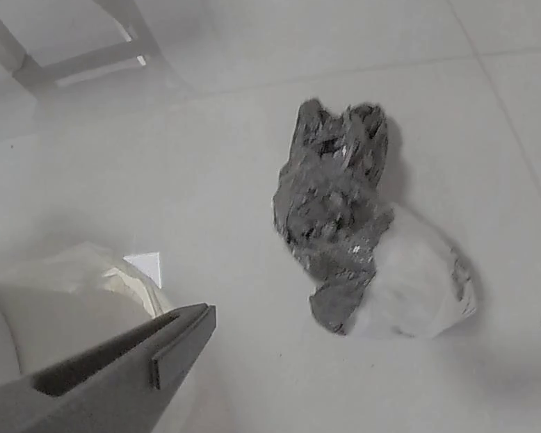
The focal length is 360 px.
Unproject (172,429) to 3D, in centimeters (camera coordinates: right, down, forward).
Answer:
(-7.7, 15.5, 25.8)

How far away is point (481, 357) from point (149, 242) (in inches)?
10.45

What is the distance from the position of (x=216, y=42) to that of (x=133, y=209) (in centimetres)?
18.4

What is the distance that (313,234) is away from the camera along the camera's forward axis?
19.7 cm

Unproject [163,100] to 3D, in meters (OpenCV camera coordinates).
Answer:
(-0.106, -0.105, 0.338)

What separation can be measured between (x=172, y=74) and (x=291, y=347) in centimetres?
27.0

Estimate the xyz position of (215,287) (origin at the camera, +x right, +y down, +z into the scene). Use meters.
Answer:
(-0.041, 0.053, 0.280)

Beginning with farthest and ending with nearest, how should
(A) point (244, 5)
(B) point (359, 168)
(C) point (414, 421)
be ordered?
1. (A) point (244, 5)
2. (C) point (414, 421)
3. (B) point (359, 168)

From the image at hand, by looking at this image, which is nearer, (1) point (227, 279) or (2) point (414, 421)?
(2) point (414, 421)

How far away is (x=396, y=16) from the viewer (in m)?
0.324

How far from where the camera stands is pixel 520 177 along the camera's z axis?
255mm

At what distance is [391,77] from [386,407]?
27.4 cm

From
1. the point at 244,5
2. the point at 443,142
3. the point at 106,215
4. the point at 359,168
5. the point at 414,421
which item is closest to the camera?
the point at 359,168

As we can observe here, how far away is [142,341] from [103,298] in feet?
0.790

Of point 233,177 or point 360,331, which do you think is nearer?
point 360,331

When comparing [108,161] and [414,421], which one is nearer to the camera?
[414,421]

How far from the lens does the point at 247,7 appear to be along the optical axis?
35.8cm

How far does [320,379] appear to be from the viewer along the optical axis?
24.9cm

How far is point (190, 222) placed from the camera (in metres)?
0.298

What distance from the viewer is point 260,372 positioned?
0.258 m

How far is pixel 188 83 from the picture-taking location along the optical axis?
339mm

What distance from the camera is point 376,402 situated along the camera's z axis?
23.7 cm

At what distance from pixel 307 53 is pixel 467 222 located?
0.218 metres
